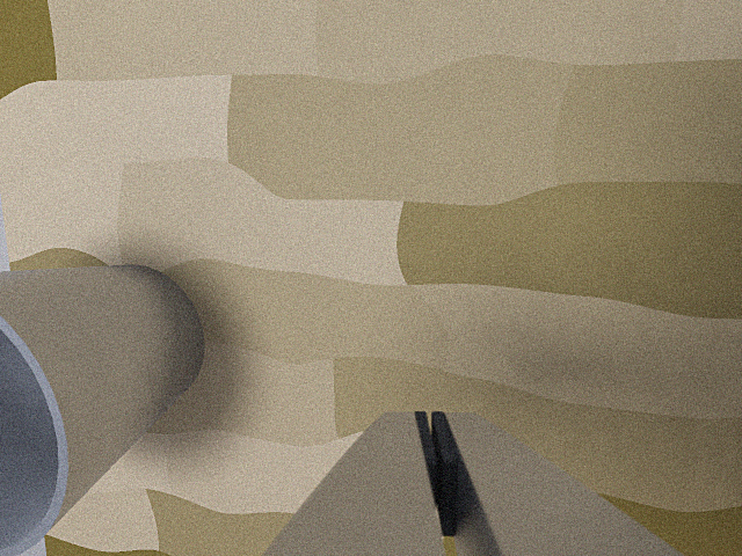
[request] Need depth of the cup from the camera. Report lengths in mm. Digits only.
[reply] 162
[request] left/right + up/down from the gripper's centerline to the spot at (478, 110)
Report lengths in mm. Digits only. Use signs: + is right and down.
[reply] 21, -74
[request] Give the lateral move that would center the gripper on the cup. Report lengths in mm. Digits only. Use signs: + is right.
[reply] -88
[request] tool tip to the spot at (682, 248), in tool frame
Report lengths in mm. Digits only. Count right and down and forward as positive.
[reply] 80, -32, 65
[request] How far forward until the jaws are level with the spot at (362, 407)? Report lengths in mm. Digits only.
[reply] 96
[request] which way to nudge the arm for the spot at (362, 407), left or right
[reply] left
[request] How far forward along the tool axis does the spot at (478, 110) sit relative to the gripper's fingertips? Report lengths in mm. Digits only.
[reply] 79
